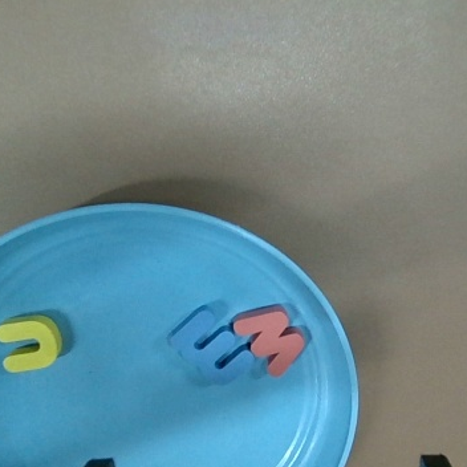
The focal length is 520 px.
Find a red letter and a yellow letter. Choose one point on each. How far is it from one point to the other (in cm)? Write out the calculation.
Red letter: at (272, 338), depth ≈ 24.2 cm
Yellow letter: at (31, 341), depth ≈ 23.0 cm
Difference across the image ≈ 10.8 cm
Depth difference = 24.2 - 23.0 = 1.2 cm
Straight-line distance = √(difference across the image² + depth difference²) = √(10.8² + 1.2²) = 10.9 cm
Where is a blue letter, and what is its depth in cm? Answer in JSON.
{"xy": [208, 341], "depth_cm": 24.1}
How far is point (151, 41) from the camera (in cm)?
21.1
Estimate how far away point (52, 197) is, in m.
0.220
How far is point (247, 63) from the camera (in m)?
0.219
